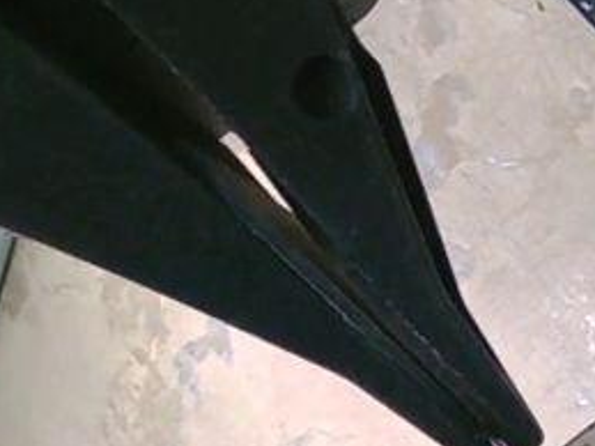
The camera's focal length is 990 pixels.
Pixel (157, 159) appears at a camera distance of 11.8cm.
Measured from the camera, pixel (122, 100) is 11.5cm away.
A string stretched from pixel (122, 100) to pixel (198, 187) would measure 1.4cm.
The photo places pixel (129, 152) at a depth of 11.5cm.
Seen from the camera, pixel (398, 437) lies further off than pixel (276, 159) by about 29.4cm.
